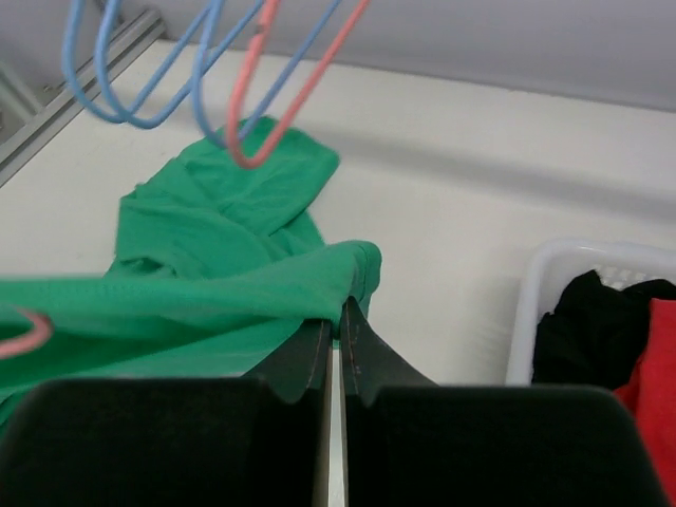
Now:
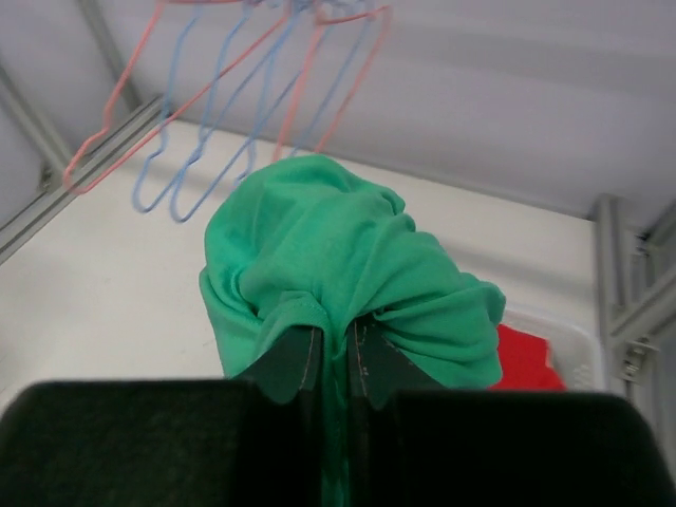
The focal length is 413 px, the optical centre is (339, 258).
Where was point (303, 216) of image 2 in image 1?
moved
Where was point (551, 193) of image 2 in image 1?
out of view
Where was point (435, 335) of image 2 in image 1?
moved
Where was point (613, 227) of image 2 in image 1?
out of view
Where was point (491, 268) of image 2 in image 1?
[648, 212]
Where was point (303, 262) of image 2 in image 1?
moved
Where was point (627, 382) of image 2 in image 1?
out of view
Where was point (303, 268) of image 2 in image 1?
moved
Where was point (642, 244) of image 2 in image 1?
out of view
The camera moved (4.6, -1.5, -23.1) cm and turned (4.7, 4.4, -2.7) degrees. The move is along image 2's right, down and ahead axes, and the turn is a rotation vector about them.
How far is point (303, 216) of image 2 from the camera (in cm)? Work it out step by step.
In image 1: it moved, so can't triangulate
Depth by eye ≈ 13.4 cm
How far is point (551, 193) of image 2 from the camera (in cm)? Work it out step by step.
In image 1: out of view, so can't triangulate
Depth by eye ≈ 80.2 cm
